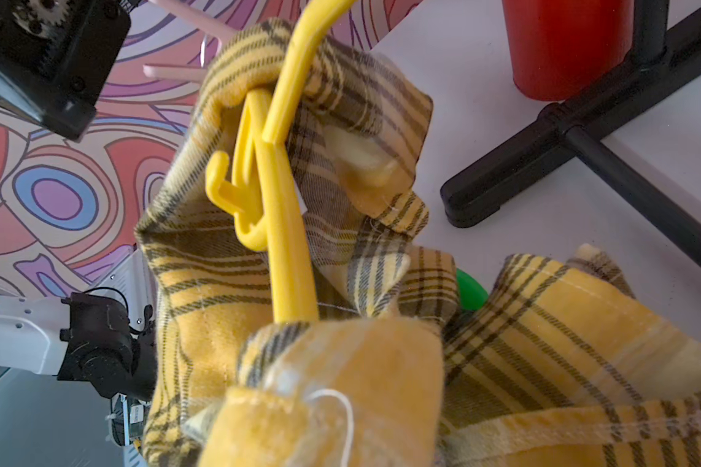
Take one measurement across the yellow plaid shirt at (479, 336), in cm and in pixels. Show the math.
True span ≈ 19.5 cm
Endpoints: (157, 337), (687, 336)
Apparent span = √((687 - 157)² + (337 - 336)²) = 530 px
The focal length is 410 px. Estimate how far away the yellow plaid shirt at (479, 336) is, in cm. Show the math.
Distance from the camera = focal length · true span / apparent span = 410 · 19.5 / 530 = 15.1 cm
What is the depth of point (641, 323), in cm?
16.1
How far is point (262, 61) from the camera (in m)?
0.133
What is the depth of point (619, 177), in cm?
32.5
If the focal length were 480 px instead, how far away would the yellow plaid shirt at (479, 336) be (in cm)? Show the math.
Distance from the camera = focal length · true span / apparent span = 480 · 19.5 / 530 = 17.7 cm
